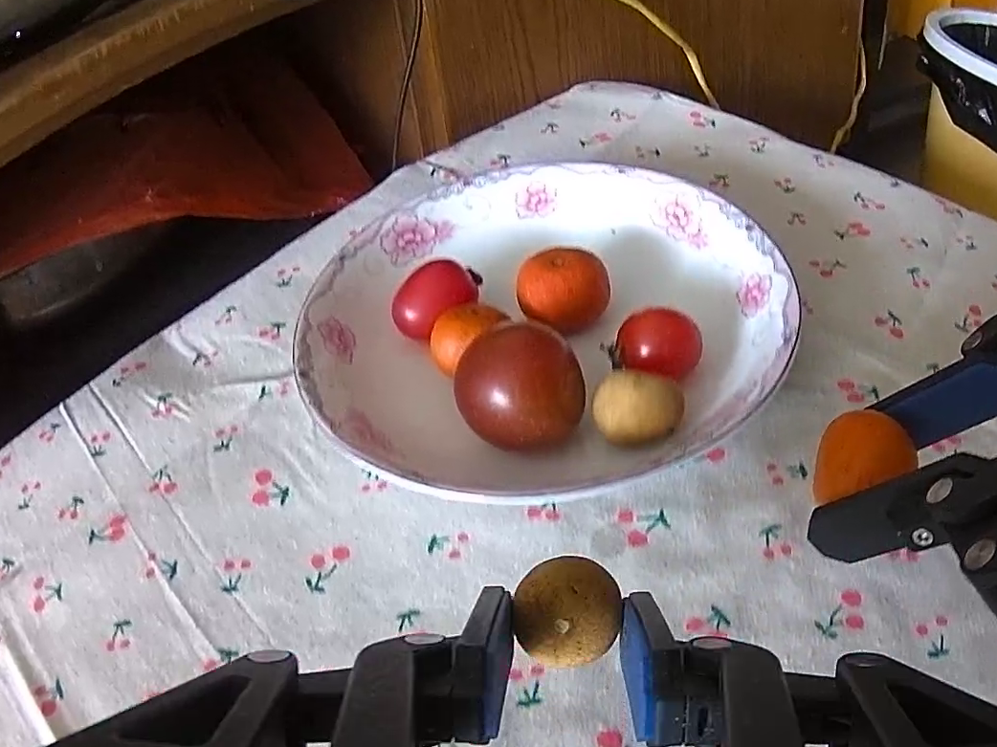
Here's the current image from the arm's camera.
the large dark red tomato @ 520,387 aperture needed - 4 cm
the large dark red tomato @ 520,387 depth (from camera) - 21 cm
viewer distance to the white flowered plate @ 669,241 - 29 cm
